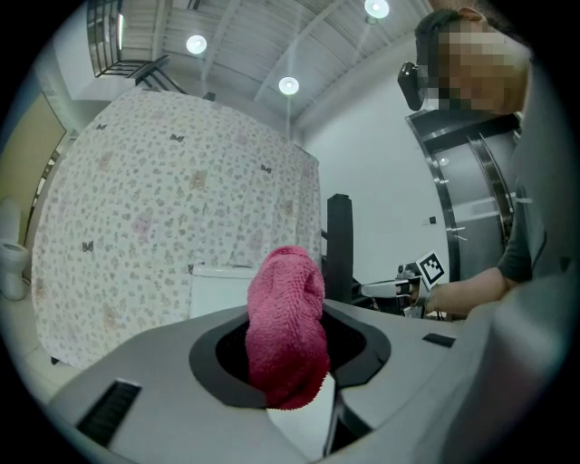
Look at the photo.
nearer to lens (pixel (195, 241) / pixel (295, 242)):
pixel (195, 241)
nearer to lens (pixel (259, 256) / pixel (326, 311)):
pixel (326, 311)
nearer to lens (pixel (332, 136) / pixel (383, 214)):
pixel (383, 214)
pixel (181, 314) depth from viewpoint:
480 mm
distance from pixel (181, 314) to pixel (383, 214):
2703 mm
